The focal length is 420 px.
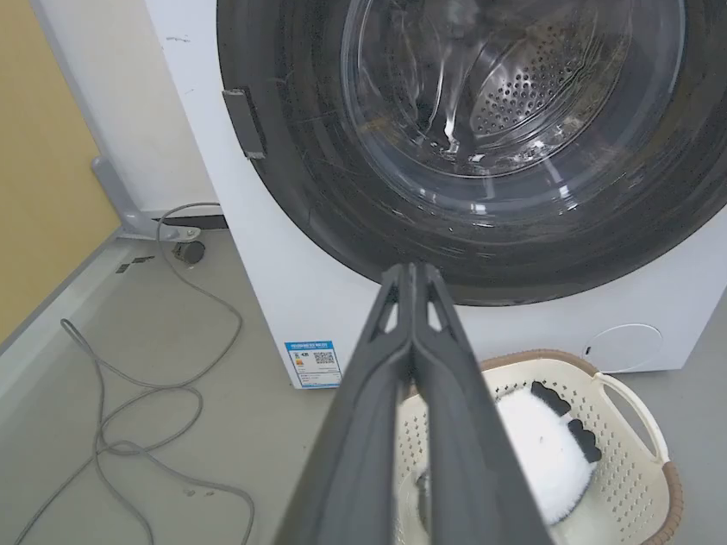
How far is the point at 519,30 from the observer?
1.202ft

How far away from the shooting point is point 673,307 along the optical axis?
51.3 centimetres

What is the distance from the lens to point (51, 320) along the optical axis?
3.140ft

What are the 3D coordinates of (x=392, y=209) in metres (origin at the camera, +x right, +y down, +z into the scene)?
(0.030, -0.067, 0.449)

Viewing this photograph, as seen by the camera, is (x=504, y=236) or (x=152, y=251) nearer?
(x=504, y=236)

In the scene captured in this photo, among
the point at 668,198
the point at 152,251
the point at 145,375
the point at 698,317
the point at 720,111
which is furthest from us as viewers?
the point at 152,251

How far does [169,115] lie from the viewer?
1.001 metres

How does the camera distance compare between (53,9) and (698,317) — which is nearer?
(698,317)

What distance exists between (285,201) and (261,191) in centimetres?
4.4

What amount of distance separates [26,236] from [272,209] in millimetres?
688

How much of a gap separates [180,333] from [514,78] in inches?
31.10

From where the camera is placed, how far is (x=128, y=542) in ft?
1.981

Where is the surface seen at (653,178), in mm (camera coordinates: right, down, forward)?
(283, -92, 374)

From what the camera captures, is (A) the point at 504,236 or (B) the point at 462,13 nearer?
(B) the point at 462,13

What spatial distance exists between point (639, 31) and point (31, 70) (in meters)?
1.064

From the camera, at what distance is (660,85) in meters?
0.356

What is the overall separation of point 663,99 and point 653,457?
1.189 ft

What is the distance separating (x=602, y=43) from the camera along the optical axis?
0.358m

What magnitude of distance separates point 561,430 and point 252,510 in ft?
1.388

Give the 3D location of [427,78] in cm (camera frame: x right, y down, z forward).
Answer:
(6.2, -19.4, 40.6)

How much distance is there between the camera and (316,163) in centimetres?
41.2

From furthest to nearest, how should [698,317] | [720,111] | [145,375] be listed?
[145,375], [698,317], [720,111]

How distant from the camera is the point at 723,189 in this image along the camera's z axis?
355 millimetres
